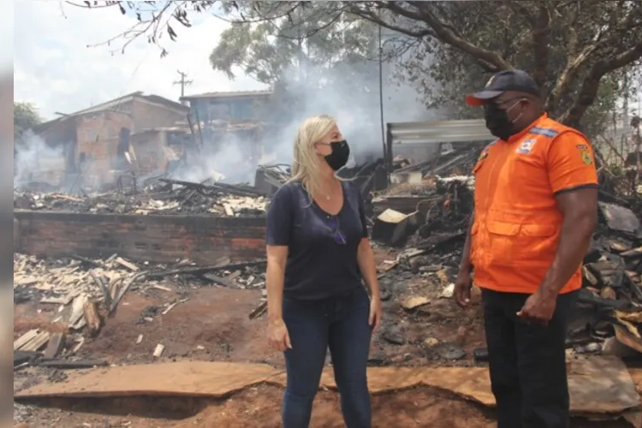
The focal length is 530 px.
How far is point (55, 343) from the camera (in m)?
4.195
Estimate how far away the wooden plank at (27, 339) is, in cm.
418.4
